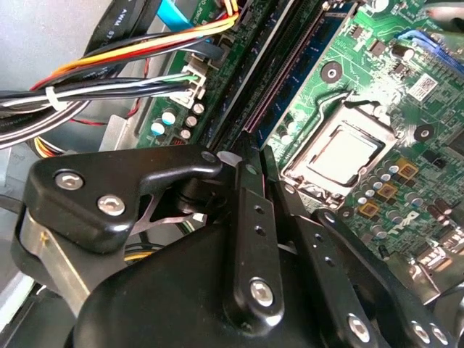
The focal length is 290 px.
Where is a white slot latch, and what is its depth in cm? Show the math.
Position in the image: (228, 155)
Edge pixels: (218, 153), (239, 162)
Size in pixels = sqrt((239 - 218)**2 + (162 - 153)**2) = 23 px
True size ~ 1.1 cm
Depth = focal length * true size / size in pixels = 290 * 1.1 / 23 = 13.9 cm
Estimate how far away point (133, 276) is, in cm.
6.4
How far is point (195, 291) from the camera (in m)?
0.067
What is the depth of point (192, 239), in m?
0.083
